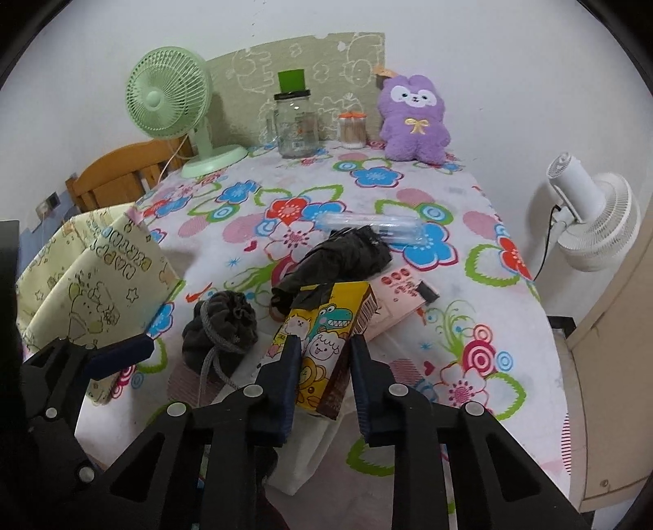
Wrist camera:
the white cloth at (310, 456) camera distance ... 0.117 meters
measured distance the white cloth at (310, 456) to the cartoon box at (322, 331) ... 0.076 meters
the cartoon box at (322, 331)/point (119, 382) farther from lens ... point (119, 382)
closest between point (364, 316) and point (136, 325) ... point (364, 316)
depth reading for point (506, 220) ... 0.585 meters
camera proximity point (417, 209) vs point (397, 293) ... point (397, 293)
